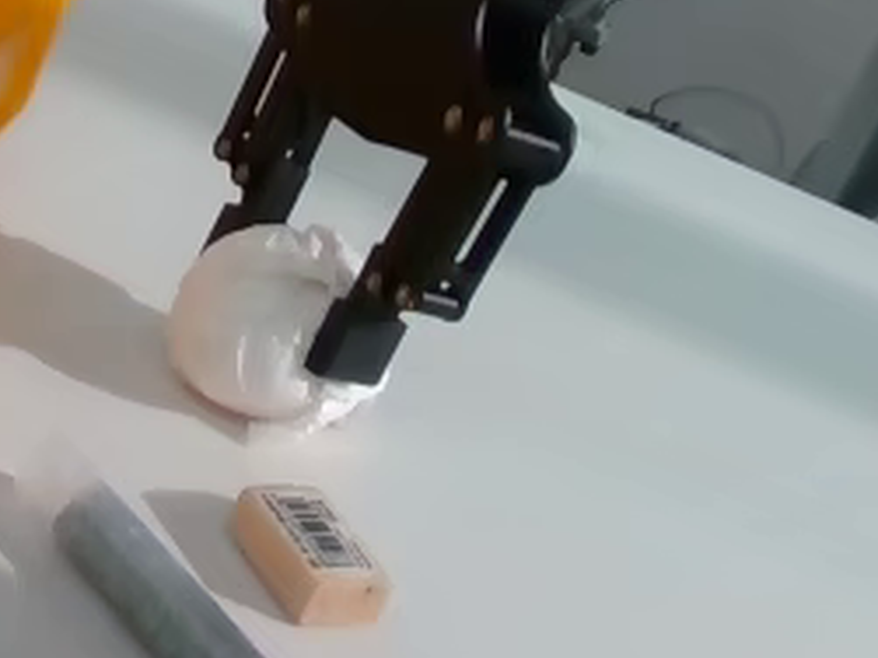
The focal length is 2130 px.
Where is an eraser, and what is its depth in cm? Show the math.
Pixel: (327, 579)
Endpoints: (257, 488), (359, 625)
Span in the image = √((359 - 257)² + (625 - 488)²) = 171 px
Real span ≈ 3.6 cm
Distance from the camera = focal length · real span / span in the image = 2130 · 3.6 / 171 = 44.8 cm
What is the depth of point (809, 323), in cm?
69.9
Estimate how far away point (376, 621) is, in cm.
45.5
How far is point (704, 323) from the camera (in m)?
0.667
